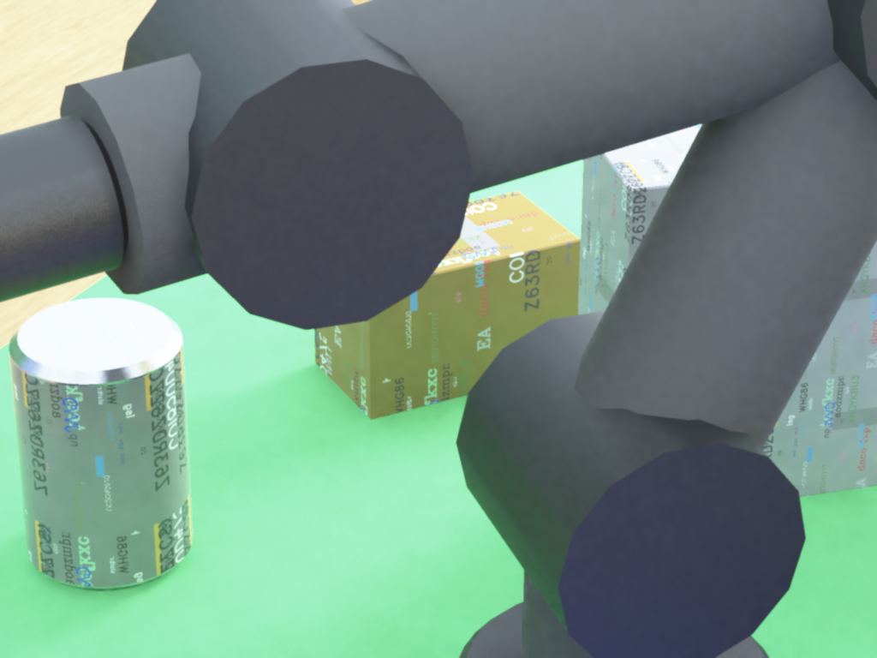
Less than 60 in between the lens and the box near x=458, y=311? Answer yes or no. Yes
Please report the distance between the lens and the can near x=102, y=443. The depth is 41.2 in.
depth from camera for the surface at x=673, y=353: 34.7 in or so.
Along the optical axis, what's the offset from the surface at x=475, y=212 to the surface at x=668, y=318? Something like -14.6 in.
